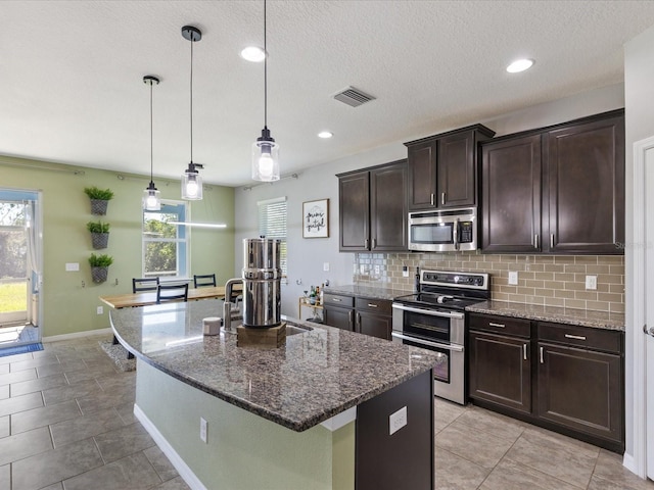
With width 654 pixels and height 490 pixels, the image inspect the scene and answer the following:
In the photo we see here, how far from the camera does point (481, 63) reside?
2.47 metres

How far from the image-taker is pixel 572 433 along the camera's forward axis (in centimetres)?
256

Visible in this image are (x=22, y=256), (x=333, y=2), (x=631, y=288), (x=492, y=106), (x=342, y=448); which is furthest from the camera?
(x=22, y=256)

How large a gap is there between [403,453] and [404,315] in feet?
6.73

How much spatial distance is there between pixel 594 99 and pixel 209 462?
12.8 ft

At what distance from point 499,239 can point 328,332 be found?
197cm

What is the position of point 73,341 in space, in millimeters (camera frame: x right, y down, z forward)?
(-3873, 1473, 5273)

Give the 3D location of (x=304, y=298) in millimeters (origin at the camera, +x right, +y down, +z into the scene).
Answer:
(-351, 818, 5273)

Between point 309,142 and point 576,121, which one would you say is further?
point 309,142

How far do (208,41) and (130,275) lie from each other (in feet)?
16.6

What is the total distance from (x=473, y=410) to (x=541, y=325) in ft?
3.21

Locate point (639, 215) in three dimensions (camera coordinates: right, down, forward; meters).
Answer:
(1.94, -0.18, 2.15)

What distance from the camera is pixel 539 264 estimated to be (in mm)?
3172

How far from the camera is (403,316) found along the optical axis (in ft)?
11.5

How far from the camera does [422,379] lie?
164 centimetres

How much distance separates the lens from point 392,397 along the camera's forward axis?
1.45 metres

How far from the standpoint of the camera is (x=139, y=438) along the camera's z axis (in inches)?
104

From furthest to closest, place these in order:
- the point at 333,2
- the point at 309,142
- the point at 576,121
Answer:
1. the point at 309,142
2. the point at 576,121
3. the point at 333,2

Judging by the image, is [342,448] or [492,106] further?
[492,106]

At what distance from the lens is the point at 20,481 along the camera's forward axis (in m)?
2.16

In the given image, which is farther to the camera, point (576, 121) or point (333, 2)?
point (576, 121)

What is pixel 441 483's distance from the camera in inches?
83.7

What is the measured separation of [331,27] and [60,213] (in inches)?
212
